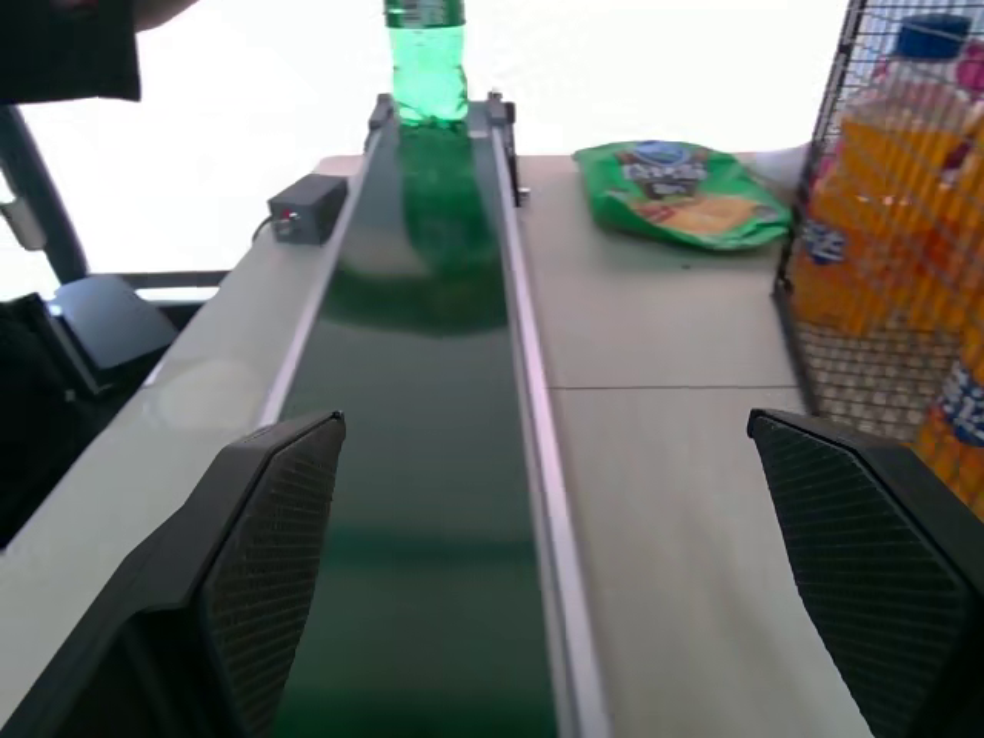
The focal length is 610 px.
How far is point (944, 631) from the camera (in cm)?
6.0
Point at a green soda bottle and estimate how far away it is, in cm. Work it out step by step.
Pixel: (425, 26)
Edges: (394, 63), (462, 60)
Span in the image = sqrt((462 - 394)^2 + (63 - 60)^2) = 68 px
True span ≈ 5.3 cm
Distance from the camera = focal length * true span / span in the image = 610 * 5.3 / 68 = 47.5 cm
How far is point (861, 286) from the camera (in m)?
0.326
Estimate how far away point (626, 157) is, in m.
0.505
